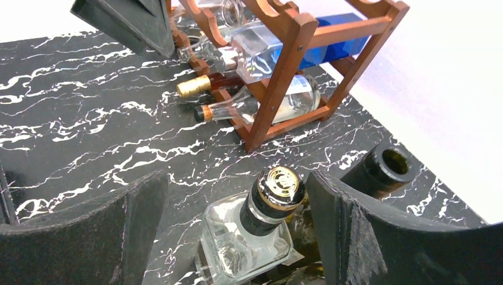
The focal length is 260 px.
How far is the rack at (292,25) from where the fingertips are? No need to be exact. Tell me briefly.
About 21cm from the rack.
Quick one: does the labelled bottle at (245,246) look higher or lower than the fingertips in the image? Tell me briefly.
The labelled bottle at (245,246) is lower in the image.
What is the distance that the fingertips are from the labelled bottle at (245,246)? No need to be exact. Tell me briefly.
approx 7cm
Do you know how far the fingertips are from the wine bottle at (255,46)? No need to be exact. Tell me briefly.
26cm, roughly.
